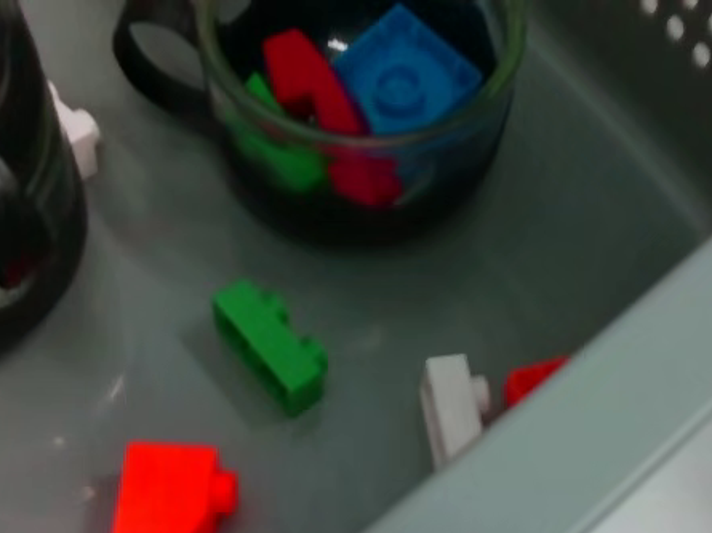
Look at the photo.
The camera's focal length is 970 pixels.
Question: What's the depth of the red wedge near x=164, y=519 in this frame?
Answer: 19.4 cm.

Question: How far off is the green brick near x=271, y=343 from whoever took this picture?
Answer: 21.3 cm.

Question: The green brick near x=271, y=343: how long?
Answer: 3.2 cm.

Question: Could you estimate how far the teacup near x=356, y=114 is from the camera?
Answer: 22.5 cm.

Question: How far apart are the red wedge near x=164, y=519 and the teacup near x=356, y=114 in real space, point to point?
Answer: 10.1 cm.

